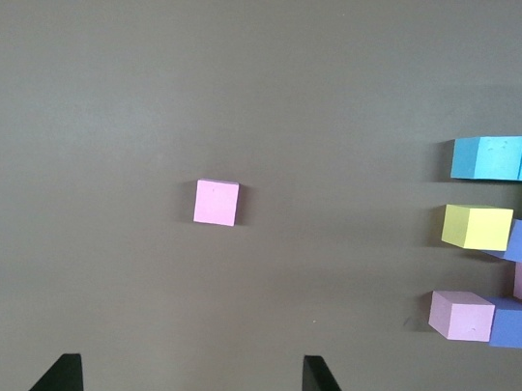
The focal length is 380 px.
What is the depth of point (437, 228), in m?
0.601
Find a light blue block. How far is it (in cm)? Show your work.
Position in the image: (481, 158)
Endpoints: (486, 136), (486, 179)
Span in the image = 179 - 136 = 43 px
Actual span ≈ 5.9 cm
Distance from the camera = focal length · actual span / span in the image = 380 · 5.9 / 43 = 52.1 cm
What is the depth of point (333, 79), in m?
0.567
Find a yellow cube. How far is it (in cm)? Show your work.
Position in the image: (474, 227)
Endpoints: (474, 248), (480, 205)
Span in the image = √((480 - 474)² + (248 - 205)²) = 43 px
Actual span ≈ 6.3 cm
Distance from the camera = focal length · actual span / span in the image = 380 · 6.3 / 43 = 55.7 cm
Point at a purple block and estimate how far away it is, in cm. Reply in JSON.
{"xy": [460, 316], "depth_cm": 55.5}
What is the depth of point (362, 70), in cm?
56.3
